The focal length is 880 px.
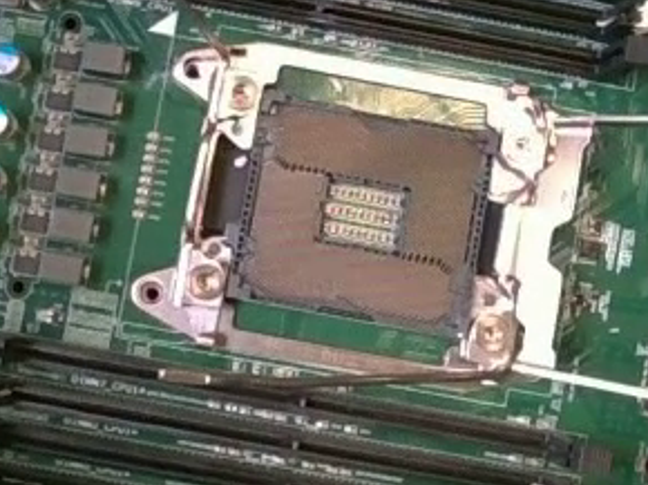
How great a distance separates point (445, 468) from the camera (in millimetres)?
217

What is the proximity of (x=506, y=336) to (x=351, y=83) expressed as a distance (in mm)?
72

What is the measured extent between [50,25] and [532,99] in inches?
4.81

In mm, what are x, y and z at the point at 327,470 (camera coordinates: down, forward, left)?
(55, 214, -1)

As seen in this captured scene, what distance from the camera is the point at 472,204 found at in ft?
0.73

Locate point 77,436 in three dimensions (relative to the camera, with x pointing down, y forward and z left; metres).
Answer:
(0.047, 0.208, 0.060)

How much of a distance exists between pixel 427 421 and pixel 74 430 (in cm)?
8.6

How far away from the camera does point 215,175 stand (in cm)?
21.6

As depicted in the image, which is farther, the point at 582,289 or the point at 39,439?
the point at 582,289

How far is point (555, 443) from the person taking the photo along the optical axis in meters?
0.22

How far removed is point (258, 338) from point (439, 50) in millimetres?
85

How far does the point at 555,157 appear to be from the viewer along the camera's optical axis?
0.22 m

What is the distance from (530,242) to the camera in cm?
21.5

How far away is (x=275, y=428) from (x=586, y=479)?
7.4 cm

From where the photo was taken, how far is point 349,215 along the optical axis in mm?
219

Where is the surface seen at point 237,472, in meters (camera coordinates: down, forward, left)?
(0.056, 0.212, 0.021)

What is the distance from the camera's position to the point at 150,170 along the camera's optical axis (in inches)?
8.45

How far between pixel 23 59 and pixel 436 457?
0.14 metres

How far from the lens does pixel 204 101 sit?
21.8 cm
